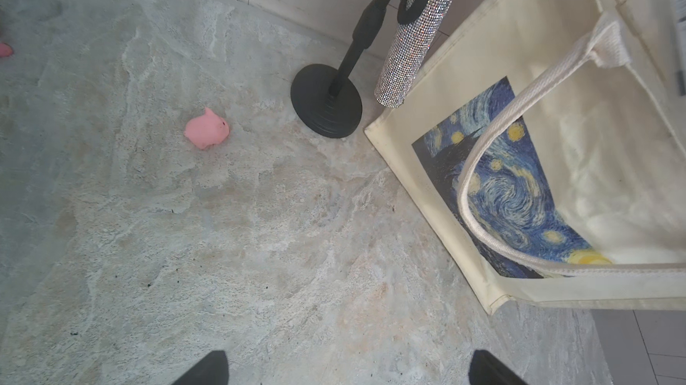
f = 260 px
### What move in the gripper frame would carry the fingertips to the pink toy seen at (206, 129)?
160 mm left; 36 mm up; 231 mm forward

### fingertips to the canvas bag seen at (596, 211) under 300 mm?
Yep

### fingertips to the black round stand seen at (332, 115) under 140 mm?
Nope

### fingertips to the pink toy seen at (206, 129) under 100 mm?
Nope

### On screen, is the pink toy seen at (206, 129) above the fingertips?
Yep

